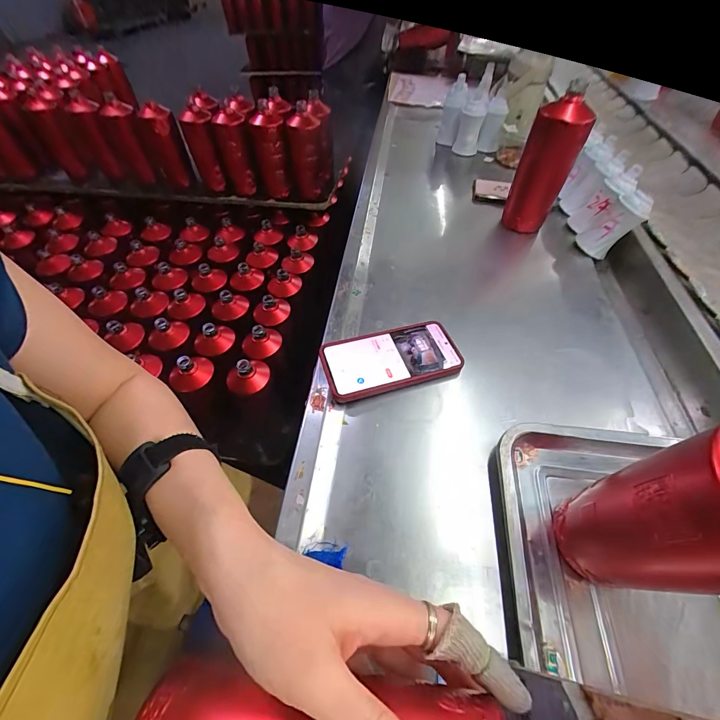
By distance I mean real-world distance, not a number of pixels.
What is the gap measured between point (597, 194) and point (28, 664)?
842 mm

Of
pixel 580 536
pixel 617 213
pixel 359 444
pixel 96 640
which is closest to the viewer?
pixel 96 640

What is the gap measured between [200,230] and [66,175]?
51.6cm

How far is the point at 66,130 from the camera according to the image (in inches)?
38.12

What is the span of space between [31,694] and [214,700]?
83mm

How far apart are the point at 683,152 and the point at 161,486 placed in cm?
119.6

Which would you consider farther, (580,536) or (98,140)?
(98,140)

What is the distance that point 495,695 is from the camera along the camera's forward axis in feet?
0.567

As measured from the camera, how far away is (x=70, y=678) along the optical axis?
14.6 cm

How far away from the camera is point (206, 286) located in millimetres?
859

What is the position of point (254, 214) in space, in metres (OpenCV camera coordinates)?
(-0.312, -0.428, 1.002)

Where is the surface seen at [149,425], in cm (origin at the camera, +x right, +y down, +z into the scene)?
(-16.5, 5.1, 26.6)

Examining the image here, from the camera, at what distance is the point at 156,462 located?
0.235 m

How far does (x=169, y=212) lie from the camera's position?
104.8 centimetres

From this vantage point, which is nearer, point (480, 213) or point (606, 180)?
point (606, 180)

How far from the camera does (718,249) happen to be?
21.98 inches

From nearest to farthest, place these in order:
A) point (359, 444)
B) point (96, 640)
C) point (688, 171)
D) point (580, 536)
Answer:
point (96, 640), point (580, 536), point (359, 444), point (688, 171)

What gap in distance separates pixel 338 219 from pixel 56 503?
0.928 m

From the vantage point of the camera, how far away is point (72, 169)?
3.308 ft

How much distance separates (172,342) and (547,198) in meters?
0.765

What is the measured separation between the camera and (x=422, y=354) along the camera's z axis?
1.396 feet

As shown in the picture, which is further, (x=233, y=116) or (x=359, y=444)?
(x=233, y=116)

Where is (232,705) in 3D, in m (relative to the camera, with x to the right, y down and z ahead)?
(-0.065, 0.176, 0.173)
